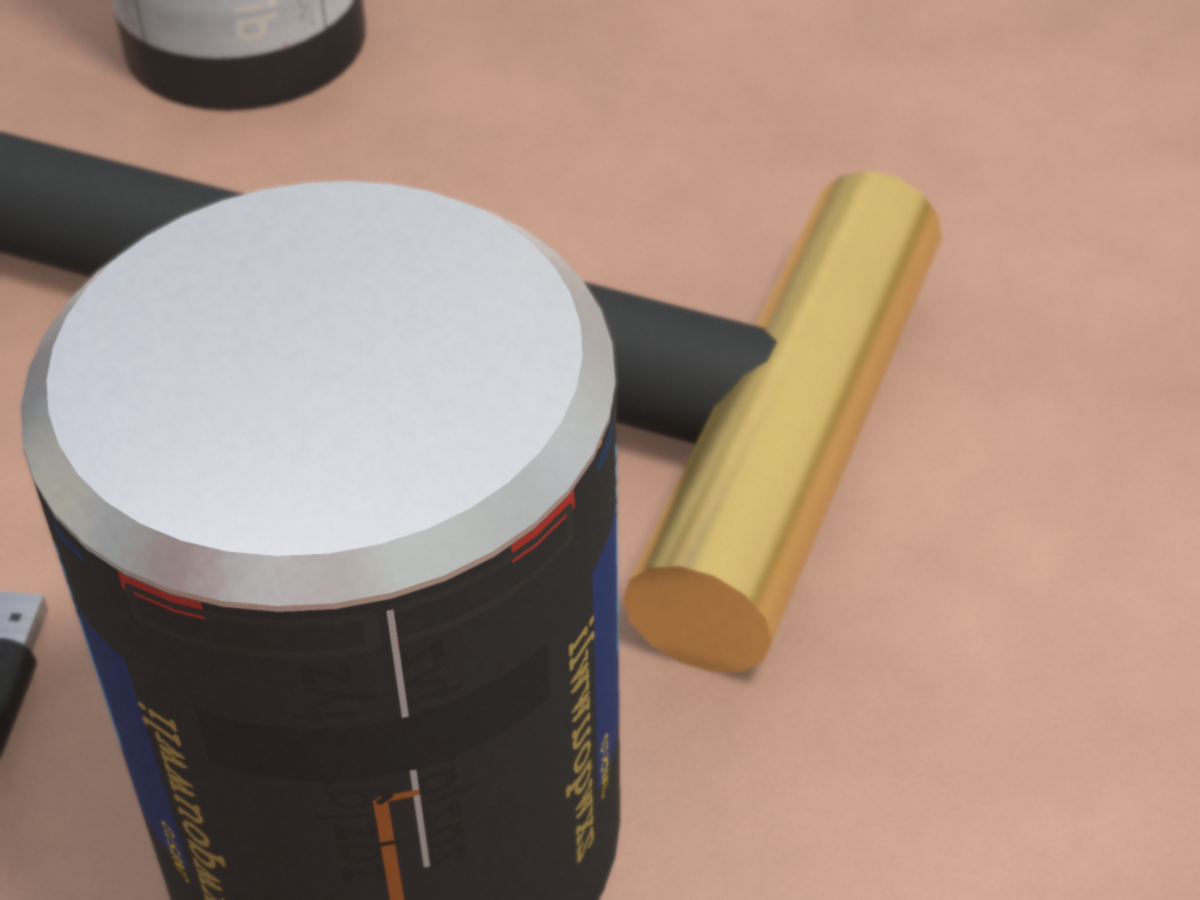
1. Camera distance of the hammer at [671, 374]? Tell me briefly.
Roughly 370 mm from the viewpoint.
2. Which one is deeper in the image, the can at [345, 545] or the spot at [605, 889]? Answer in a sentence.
The farther one is the spot at [605, 889].
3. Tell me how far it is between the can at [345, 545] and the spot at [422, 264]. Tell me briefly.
About 48 mm, straight-line.
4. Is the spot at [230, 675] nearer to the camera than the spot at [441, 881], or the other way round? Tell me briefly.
The spot at [230, 675], it seems.
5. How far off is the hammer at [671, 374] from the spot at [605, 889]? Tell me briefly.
Approximately 98 mm.
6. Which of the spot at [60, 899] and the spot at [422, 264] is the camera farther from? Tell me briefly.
Farther: the spot at [60, 899]
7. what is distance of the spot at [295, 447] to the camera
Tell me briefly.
About 237 mm from the camera.
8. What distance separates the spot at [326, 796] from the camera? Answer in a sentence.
The depth is 254 mm.
